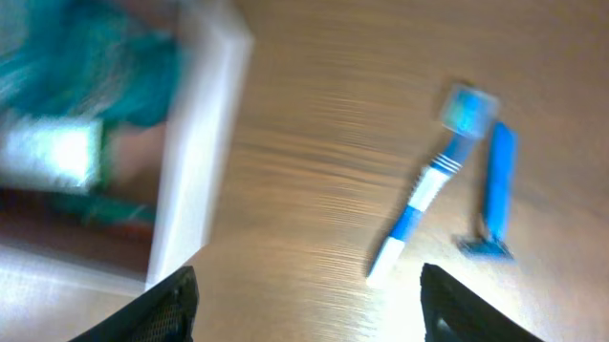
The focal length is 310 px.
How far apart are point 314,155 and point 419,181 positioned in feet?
0.317

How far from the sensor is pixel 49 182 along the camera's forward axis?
0.262 meters

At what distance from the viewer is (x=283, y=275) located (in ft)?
0.944

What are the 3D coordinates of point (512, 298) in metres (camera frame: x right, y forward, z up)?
(0.189, 0.281, -0.116)

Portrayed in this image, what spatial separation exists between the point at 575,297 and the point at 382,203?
0.192 meters

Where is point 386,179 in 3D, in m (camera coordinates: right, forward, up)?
(0.073, 0.278, -0.007)

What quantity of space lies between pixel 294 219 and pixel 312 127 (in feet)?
0.277

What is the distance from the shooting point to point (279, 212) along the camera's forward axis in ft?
0.931

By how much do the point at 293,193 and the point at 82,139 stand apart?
188 mm

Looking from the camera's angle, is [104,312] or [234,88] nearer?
[234,88]

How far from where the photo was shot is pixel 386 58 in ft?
0.889

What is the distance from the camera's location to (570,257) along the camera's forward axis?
27.6 centimetres

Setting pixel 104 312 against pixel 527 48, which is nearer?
pixel 527 48

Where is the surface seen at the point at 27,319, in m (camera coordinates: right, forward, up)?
(-0.273, 0.301, -0.147)

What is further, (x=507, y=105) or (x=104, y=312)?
(x=104, y=312)

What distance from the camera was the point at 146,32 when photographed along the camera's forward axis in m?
0.256

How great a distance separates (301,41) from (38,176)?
10.10 inches

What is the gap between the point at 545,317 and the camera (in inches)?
11.06

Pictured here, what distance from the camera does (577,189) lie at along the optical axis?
272 millimetres

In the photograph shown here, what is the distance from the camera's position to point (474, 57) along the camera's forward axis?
0.880ft

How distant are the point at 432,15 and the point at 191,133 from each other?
236 mm
